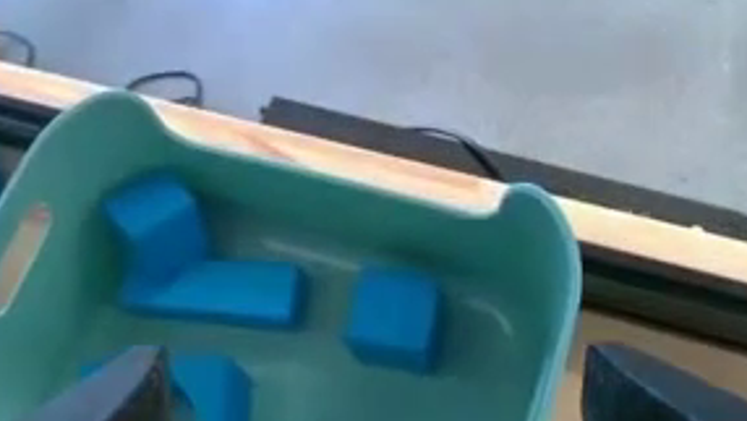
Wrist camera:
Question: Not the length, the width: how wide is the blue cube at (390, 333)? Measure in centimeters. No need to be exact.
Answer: 3

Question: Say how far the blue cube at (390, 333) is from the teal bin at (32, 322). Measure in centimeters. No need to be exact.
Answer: 14

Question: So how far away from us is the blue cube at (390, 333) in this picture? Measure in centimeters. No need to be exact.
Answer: 31

